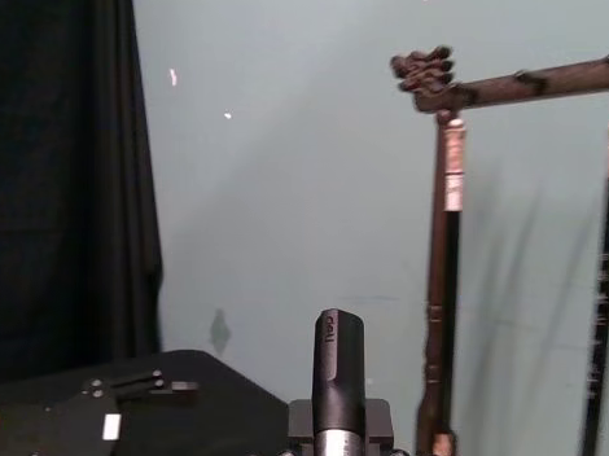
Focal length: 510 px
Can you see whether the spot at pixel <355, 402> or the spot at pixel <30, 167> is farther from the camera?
The spot at pixel <30, 167> is further away.
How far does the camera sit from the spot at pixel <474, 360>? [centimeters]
Its depth is about 42.5 centimetres.
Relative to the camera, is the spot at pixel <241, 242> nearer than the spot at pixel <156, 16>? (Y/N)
Y.
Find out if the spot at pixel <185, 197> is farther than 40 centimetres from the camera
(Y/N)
Y.
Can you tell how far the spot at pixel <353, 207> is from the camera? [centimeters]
Approximately 52.6 centimetres.
